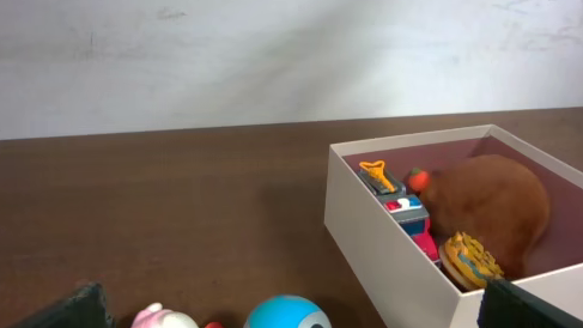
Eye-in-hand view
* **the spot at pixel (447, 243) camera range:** 0.330m.
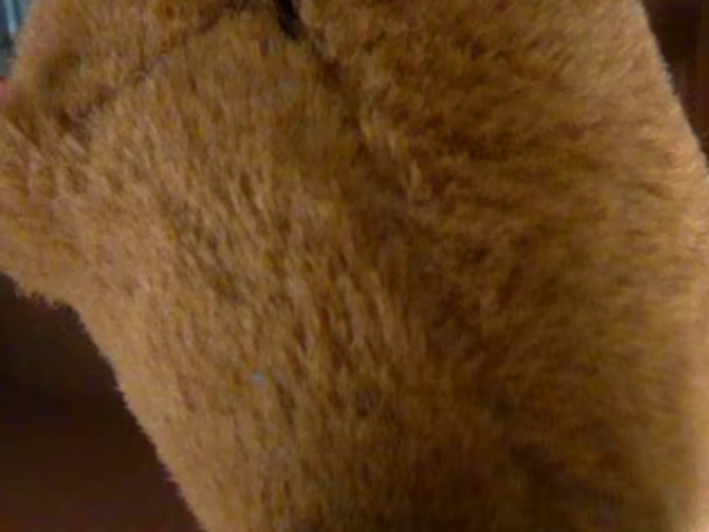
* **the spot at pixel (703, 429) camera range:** 0.070m.
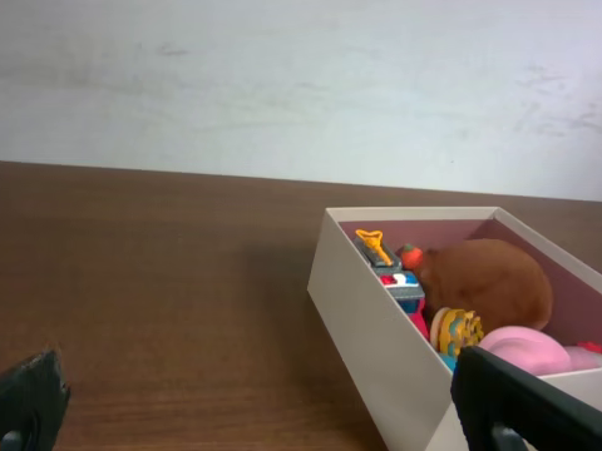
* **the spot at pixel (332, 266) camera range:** 0.351m.
